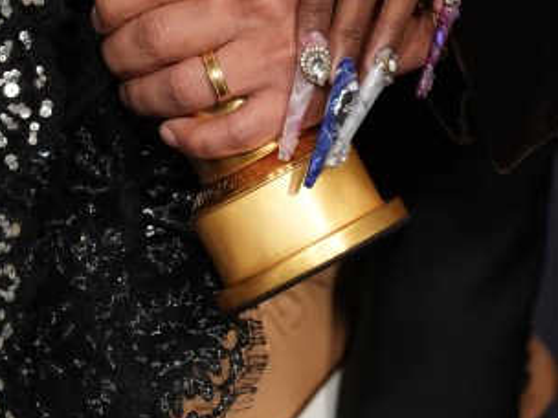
<question>Longest side of the trophy pedestal base at <287, 220> — how long? No need to be exact.</question>
<answer>It's 0.09 metres long.</answer>
